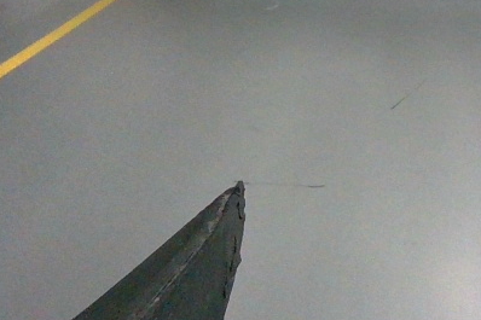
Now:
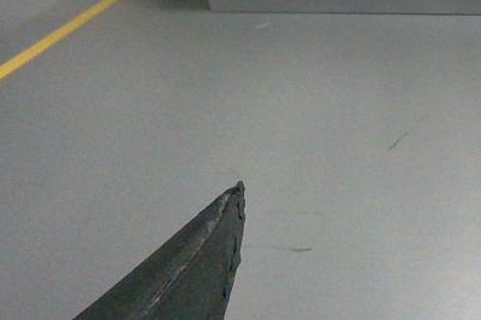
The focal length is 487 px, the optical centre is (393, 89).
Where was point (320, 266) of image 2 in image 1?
[333, 204]
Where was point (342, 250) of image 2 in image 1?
[352, 193]
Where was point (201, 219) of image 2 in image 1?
on the gripper
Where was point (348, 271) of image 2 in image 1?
[357, 208]
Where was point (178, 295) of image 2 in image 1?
on the gripper
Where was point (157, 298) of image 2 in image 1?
on the gripper
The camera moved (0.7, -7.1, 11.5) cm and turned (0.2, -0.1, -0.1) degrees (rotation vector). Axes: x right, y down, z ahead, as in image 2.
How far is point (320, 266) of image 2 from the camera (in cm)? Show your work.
Same point in image 1: (333, 204)
Lens distortion: small
Corrected for the turn = (333, 204) rotated by (-0.2, 0.1, 0.1) degrees = (334, 206)
Parallax in y = 206 - 266 = -60 px
Pixels from centre = 206 - 89 = 117 px
Depth = (focal length * move down - pixels from centre * move ahead) / parallax = (487 * (-7.1) - 117 * 11.5) / (-60) = (-3457.7 - 1345.5) / (-60) = -4803.2 / (-60) = 80.1 cm
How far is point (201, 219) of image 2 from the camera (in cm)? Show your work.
Same point in image 1: it moves with the camera, so can't triangulate
Estimated depth: about 8.9 cm
